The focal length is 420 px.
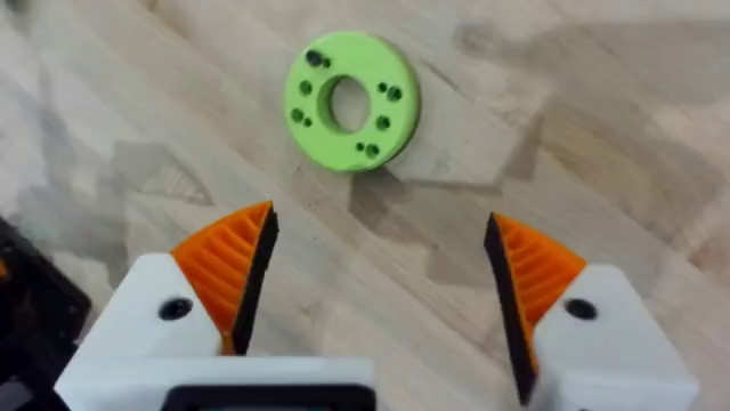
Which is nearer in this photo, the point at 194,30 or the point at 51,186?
the point at 194,30

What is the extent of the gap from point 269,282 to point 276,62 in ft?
0.57

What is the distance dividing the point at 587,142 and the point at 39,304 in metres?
0.53

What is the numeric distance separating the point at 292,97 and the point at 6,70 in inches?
12.41

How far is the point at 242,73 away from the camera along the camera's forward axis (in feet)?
1.03

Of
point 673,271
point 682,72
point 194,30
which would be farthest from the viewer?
point 194,30

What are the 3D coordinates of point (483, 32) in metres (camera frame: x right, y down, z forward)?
(0.069, -0.102, 0.254)

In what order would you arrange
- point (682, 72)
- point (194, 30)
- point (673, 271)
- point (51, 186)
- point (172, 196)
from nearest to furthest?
point (682, 72), point (673, 271), point (194, 30), point (172, 196), point (51, 186)

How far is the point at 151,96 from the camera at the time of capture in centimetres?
34.4

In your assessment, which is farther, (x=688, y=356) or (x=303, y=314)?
(x=303, y=314)

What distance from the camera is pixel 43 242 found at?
0.43 metres

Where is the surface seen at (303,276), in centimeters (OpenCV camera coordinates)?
(-5.3, 6.2, 33.4)

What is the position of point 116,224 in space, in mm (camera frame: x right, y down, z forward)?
(-236, 23, 389)

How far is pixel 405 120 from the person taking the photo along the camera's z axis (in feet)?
0.85

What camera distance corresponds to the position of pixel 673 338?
256 millimetres

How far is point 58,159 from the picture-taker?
396mm

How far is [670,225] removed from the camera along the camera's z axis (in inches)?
9.60

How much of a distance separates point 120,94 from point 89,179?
3.64 inches

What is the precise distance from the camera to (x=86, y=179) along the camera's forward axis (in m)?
0.39

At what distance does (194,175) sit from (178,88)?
7.1 centimetres

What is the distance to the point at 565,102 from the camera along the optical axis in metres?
0.25

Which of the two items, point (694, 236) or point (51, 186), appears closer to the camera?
point (694, 236)

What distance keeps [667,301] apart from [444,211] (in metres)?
0.14
